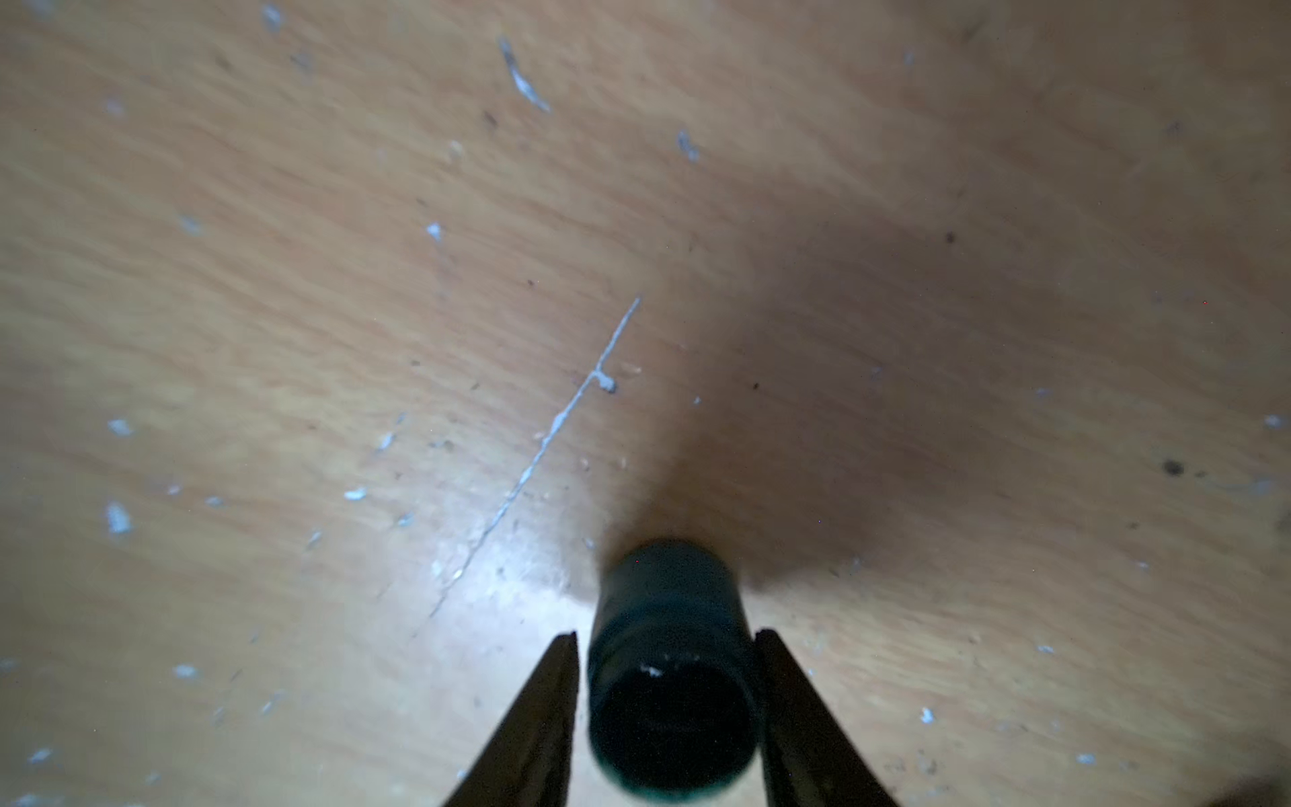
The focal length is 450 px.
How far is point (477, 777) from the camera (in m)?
0.062
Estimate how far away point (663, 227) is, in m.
0.089
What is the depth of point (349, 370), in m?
0.094
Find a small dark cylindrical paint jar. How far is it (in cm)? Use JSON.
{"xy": [706, 662], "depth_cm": 7.7}
